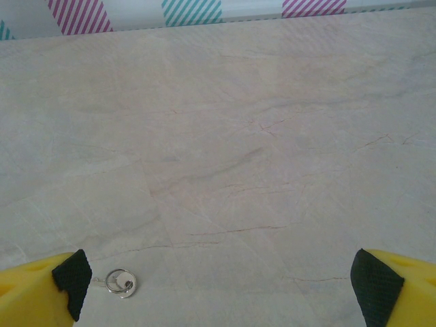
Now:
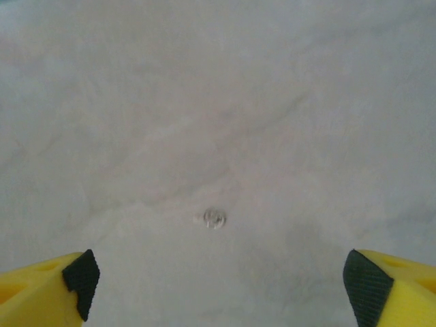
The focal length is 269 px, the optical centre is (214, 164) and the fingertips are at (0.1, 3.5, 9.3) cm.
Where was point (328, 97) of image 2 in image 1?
[285, 153]
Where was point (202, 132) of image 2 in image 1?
[136, 174]
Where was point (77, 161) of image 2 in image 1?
out of view
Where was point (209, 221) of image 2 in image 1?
[113, 287]
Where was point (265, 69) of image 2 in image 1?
[220, 122]
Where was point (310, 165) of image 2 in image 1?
[262, 223]
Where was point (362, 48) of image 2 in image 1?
[319, 116]
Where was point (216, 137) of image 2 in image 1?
[151, 182]
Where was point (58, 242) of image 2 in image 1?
out of view
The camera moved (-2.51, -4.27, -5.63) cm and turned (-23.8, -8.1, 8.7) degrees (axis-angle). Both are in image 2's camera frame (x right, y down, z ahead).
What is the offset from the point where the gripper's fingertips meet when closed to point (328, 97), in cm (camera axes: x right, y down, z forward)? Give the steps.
Match in image 1: (285, 153)
Lens distortion: small
Corrected for the turn = (285, 153) rotated by (23.8, 8.1, -8.7) degrees = (327, 12)
Parallax in y = 12 - 97 = -85 px
Pixels from centre = 12 - 164 = -152 px
Depth = (focal length × move down - pixels from centre × move ahead) / parallax = (269 × (-4.27) - (-152) × (-5.63)) / (-85) = (-1148.63 - 855.76) / (-85) = -2004.39 / (-85) = 23.6 cm
Right of the camera = (x - centre x) × depth / focal length = (328 - 214) × 23.6 / 269 = 10.0 cm
Down from the camera = (y - centre y) × depth / focal length = (97 - 164) × 23.6 / 269 = -5.9 cm
Offset = (right, down, depth) - fingertips = (10.0, -5.9, 23.6) - (0.1, 3.5, 9.3) = (9.9, -9.4, 14.3) cm
Between the fingers? no
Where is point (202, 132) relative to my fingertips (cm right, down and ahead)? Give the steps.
Match in image 1: (136, 174)
Lens distortion: small
Corrected for the turn = (136, 174) rotated by (23.8, 8.1, -8.7) degrees = (166, 69)
Parallax in y = 69 - 132 = -63 px
Pixels from centre = 69 - 164 = -95 px
Depth = (focal length × move down - pixels from centre × move ahead) / parallax = (269 × (-4.27) - (-95) × (-5.63)) / (-63) = (-1148.63 - 534.85) / (-63) = -1683.48 / (-63) = 26.7 cm
Right of the camera = (x - centre x) × depth / focal length = (202 - 214) × 26.7 / 269 = -1.2 cm
Down from the camera = (y - centre y) × depth / focal length = (132 - 164) × 26.7 / 269 = -3.2 cm
Offset = (right, down, depth) - fingertips = (-1.2, -3.2, 26.7) - (0.1, 3.5, 9.3) = (-1.3, -6.7, 17.4) cm
Between the fingers? no
